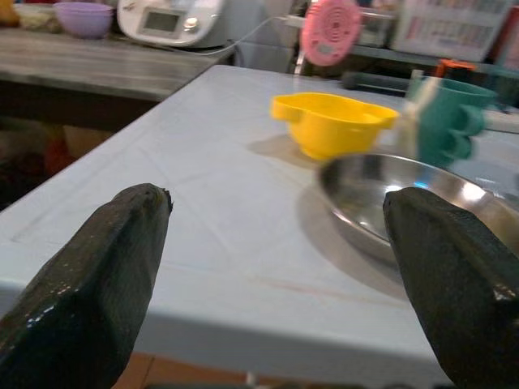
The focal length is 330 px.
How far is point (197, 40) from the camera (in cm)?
87.5
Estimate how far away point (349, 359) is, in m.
0.174
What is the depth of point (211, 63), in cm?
81.2
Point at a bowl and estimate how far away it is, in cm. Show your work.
Location: (330, 126)
Opposite edges: (288, 126), (391, 126)
Size in pixels = 391 - 288 = 103 px
Actual size ≈ 10.7 cm
Depth = focal length * actual size / size in pixels = 330 * 10.7 / 103 = 34.3 cm
